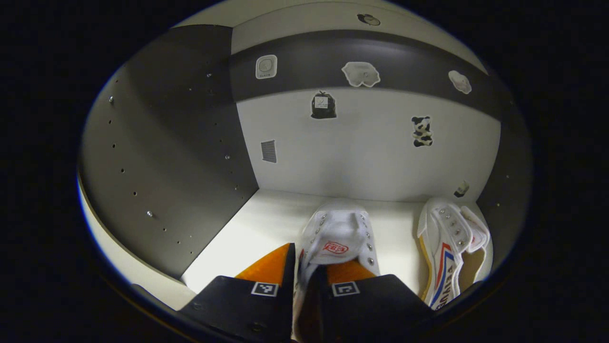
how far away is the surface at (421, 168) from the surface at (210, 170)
315 mm.

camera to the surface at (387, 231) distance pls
190 mm.

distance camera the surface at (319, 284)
69 mm.

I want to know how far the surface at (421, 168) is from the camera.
181 mm.

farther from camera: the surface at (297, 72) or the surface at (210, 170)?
The surface at (210, 170).

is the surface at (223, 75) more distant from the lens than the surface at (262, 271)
Yes.

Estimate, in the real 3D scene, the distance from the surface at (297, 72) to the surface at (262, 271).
238 mm.

